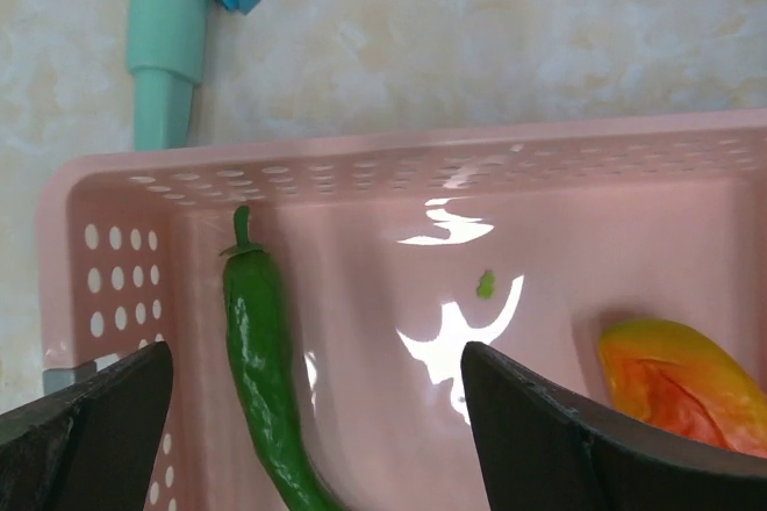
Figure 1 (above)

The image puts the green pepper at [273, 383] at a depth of two hundred eleven millimetres.
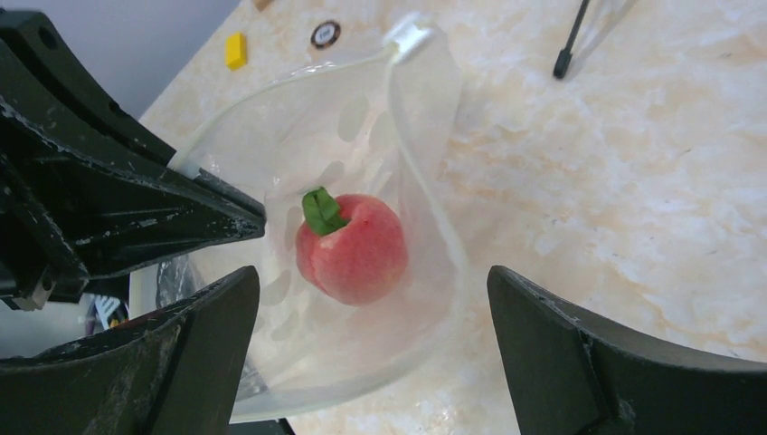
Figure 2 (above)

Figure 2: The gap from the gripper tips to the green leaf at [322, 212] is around eighty-four millimetres.
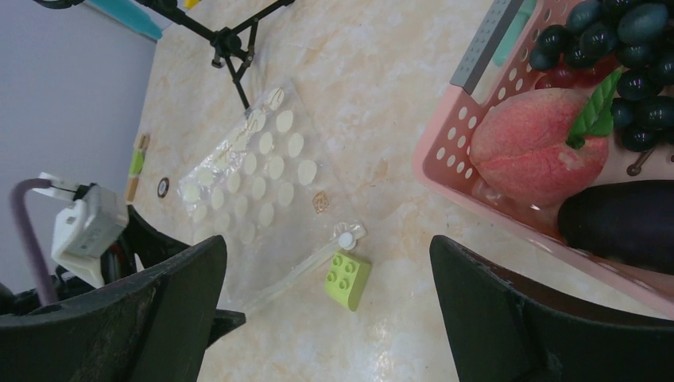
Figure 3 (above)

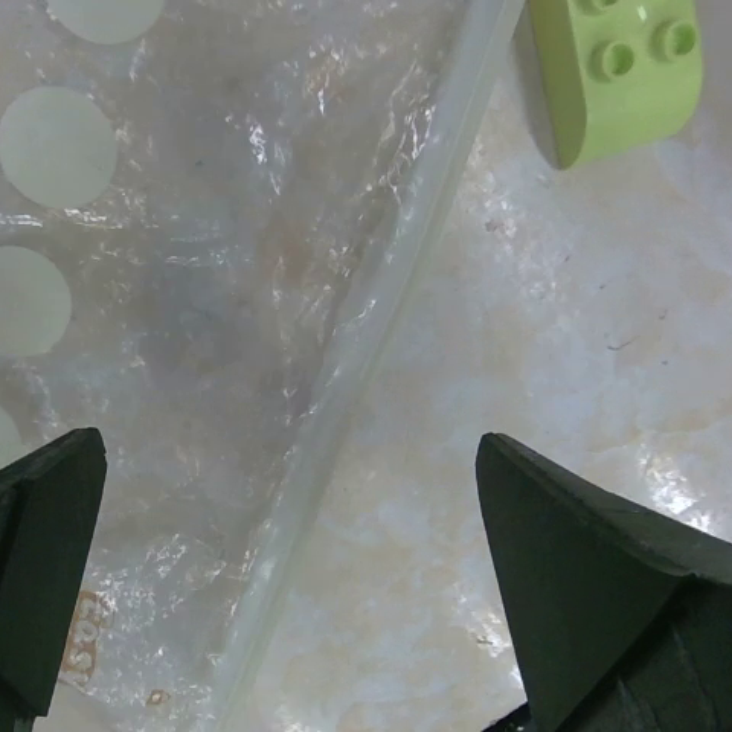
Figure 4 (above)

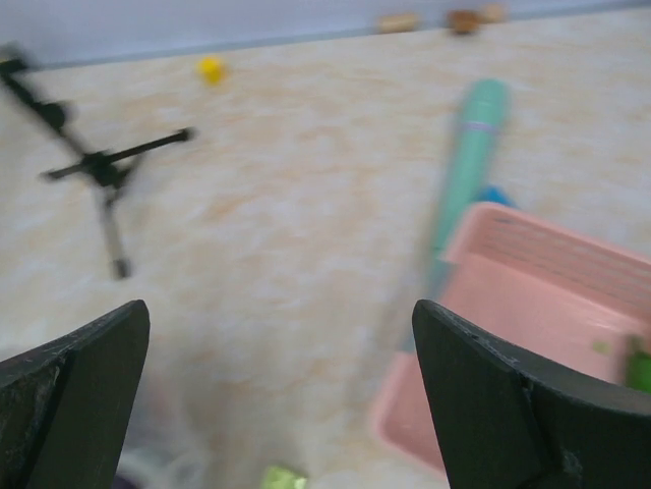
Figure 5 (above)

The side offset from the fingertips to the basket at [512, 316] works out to two hundred four millimetres right.
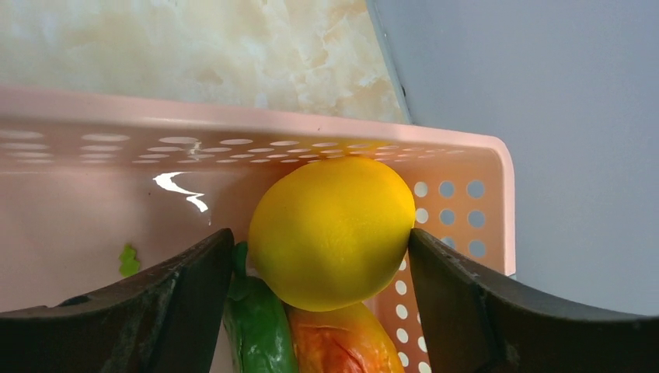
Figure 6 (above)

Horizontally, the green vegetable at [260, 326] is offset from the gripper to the left.
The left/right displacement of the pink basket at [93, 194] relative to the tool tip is eighty-eight millimetres left.
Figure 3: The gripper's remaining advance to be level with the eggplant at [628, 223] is twenty-three millimetres.
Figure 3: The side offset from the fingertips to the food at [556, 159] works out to one hundred twenty-five millimetres right.
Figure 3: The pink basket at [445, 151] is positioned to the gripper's right.
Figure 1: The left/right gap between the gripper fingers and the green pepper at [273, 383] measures twenty millimetres left.
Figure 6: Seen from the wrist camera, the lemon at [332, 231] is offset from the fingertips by five millimetres right.
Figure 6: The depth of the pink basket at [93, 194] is one hundred twenty-nine millimetres.
